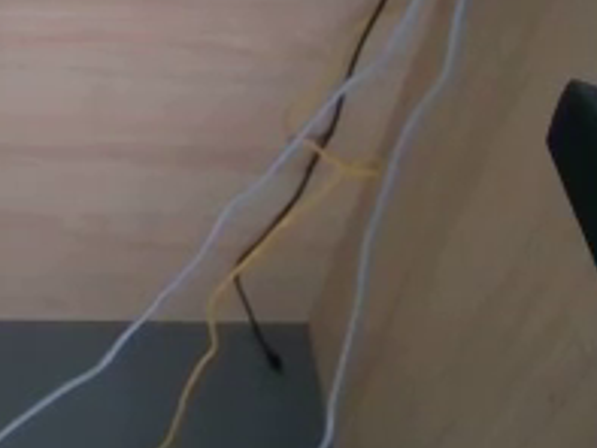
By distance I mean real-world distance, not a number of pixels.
The Euclidean distance from the point at [16, 174] to the point at [237, 140] measures 0.25 m.
From where the picture was taken, the point at [16, 174] is about 1.08 m away.
From the lens, the point at [189, 370] is about 1.29 m away.
Seen from the camera, the point at [122, 280] lies at a depth of 1.25 m.
Relative to the camera, the point at [237, 140] sits at a depth of 1.10 m.
Weighing the point at [198, 113] against the point at [334, 379] for camera distance, the nearer is the point at [198, 113].
From the lens, the point at [331, 419] is about 1.27 m away.
